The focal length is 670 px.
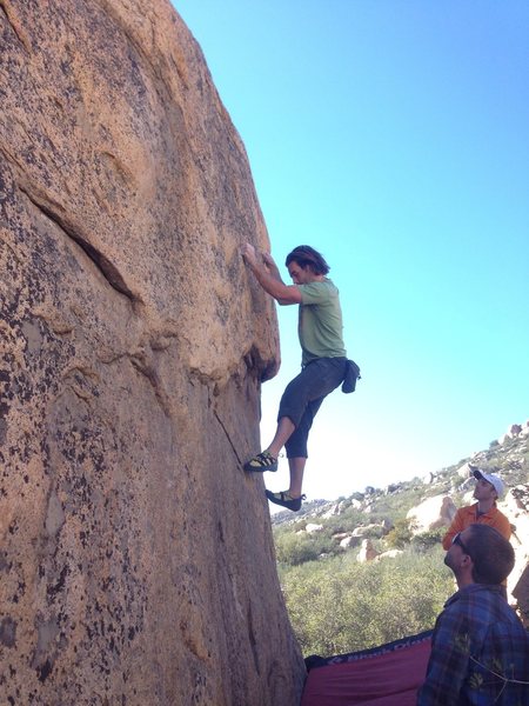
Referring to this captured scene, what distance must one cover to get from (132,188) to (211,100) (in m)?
1.70

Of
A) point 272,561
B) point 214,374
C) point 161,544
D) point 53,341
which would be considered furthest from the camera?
point 272,561

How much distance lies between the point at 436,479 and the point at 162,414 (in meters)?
36.2

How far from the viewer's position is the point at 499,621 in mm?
3070

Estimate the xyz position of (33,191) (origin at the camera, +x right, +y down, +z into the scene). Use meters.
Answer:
(-0.87, -0.61, 2.51)

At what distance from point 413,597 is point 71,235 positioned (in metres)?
9.18

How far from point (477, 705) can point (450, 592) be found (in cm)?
837

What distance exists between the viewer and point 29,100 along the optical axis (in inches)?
103

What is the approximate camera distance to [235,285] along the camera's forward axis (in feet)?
14.8

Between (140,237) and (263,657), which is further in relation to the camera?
(263,657)

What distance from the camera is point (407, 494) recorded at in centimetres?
3319

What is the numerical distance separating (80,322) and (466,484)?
28401 millimetres

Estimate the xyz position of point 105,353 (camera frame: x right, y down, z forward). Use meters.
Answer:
(-0.65, 0.00, 2.75)

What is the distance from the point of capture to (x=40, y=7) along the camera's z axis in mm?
2865

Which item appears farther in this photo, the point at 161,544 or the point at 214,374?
the point at 214,374

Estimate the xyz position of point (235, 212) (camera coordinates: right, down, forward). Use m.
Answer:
(-0.21, -1.00, 4.78)

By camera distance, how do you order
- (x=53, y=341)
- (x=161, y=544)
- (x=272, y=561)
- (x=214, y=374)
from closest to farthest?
1. (x=53, y=341)
2. (x=161, y=544)
3. (x=214, y=374)
4. (x=272, y=561)

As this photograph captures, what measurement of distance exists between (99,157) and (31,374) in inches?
49.5

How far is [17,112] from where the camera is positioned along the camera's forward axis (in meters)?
2.53

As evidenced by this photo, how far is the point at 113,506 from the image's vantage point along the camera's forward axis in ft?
8.38

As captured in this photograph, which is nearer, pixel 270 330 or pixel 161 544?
pixel 161 544

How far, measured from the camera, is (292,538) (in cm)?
2002

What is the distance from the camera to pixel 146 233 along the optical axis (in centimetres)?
331
